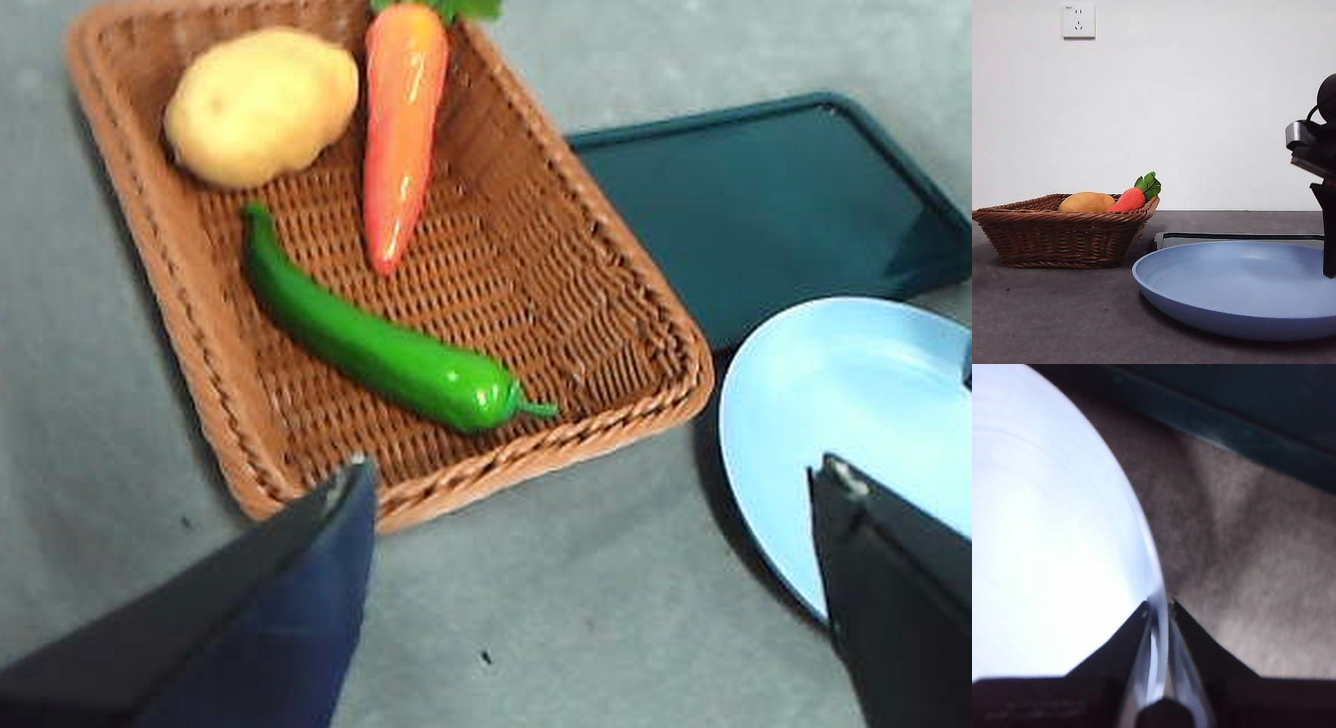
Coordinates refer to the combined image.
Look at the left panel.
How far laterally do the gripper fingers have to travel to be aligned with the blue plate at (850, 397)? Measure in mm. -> Something like 126 mm right.
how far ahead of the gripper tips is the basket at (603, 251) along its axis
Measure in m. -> 0.314 m more.
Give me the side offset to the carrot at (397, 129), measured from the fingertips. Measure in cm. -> Around 9.4 cm left.
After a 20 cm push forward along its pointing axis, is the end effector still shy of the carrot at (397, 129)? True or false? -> true
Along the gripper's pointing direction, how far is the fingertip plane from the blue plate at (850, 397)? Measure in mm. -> Around 342 mm forward.
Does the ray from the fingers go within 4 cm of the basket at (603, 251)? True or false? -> false
